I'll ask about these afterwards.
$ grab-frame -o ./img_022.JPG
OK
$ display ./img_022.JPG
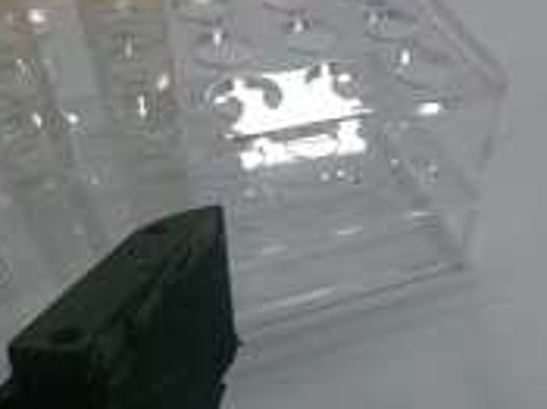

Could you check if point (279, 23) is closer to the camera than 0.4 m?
yes

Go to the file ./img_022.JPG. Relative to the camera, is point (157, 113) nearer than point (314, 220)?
yes

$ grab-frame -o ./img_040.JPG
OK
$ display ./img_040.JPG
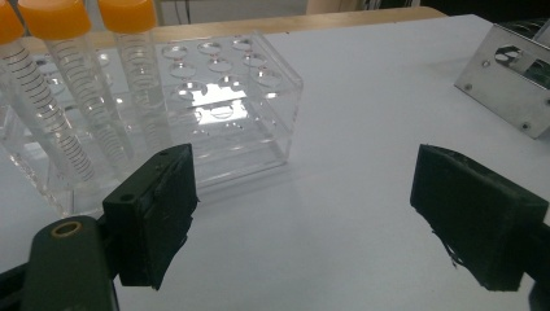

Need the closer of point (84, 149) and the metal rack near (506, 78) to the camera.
point (84, 149)

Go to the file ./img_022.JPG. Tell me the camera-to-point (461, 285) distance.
about 0.215 m

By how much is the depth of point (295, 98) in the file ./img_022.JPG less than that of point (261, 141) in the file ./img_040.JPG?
0.028 m

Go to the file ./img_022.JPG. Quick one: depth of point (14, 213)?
about 0.168 m

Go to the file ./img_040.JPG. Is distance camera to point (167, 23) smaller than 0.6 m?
no

